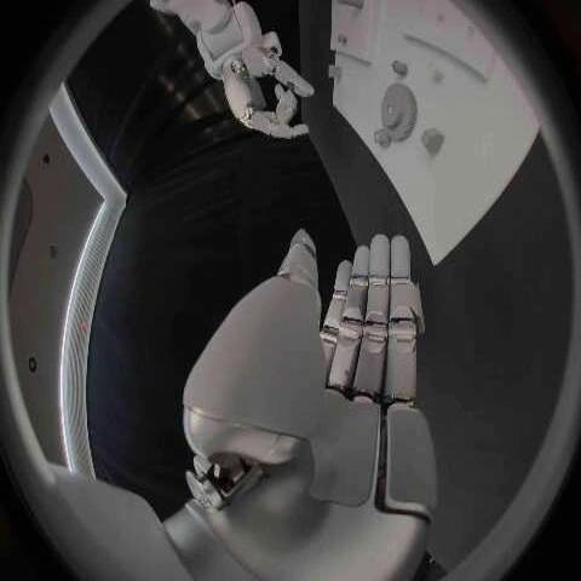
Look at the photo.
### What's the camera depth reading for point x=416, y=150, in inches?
5.3

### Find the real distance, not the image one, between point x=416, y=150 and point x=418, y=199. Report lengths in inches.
1.9

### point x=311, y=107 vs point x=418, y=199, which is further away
point x=311, y=107

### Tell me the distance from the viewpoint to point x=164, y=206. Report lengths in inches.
41.9

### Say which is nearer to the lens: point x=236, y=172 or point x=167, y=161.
point x=236, y=172

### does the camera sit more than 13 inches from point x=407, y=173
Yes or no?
No

